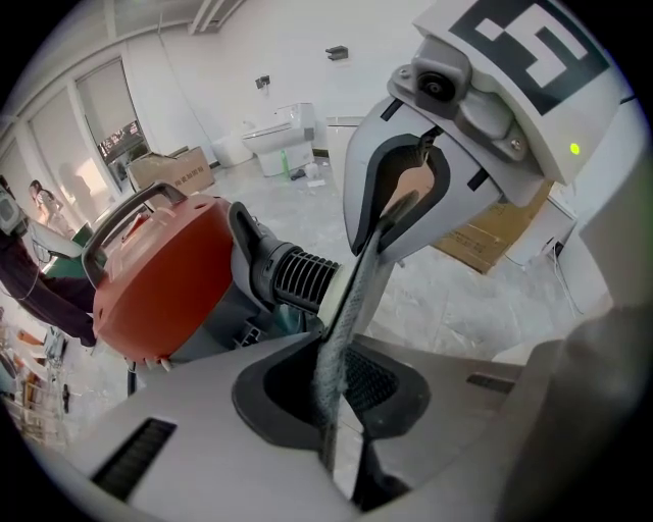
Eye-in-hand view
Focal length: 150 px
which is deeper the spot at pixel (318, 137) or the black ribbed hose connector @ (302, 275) the spot at pixel (318, 137)
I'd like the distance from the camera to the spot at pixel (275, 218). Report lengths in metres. 0.862 metres
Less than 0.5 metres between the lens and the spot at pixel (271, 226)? no
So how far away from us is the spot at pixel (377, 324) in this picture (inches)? 18.0 inches
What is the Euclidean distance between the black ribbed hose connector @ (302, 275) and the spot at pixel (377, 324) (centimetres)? 43.5 centimetres
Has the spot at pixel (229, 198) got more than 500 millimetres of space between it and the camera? yes
